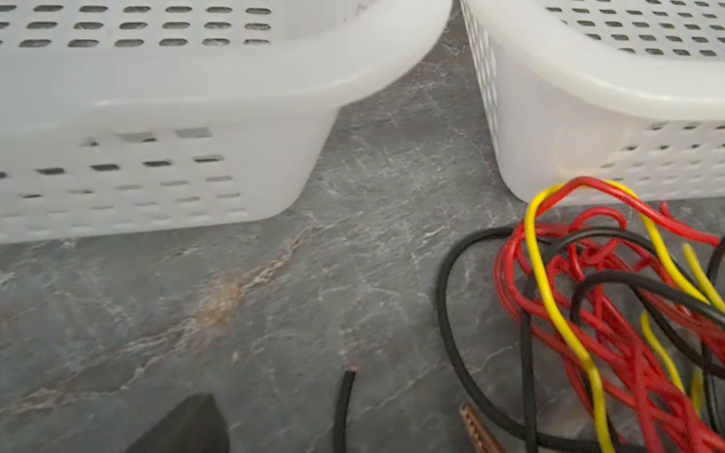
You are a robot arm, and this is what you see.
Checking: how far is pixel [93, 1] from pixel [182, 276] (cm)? 12.5 cm
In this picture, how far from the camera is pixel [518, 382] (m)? 0.170 m
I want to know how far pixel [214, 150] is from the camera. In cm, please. 12.6 cm
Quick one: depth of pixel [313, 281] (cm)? 18.5 cm
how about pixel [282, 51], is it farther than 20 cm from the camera no
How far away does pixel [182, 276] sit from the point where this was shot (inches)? 7.3 in
